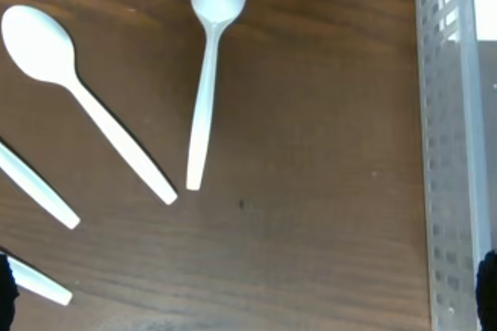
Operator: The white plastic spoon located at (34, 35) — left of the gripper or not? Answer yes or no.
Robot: yes
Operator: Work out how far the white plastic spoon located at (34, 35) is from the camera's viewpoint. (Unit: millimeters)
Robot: 324
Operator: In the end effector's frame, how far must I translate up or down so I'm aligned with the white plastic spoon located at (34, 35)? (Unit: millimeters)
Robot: down: 30
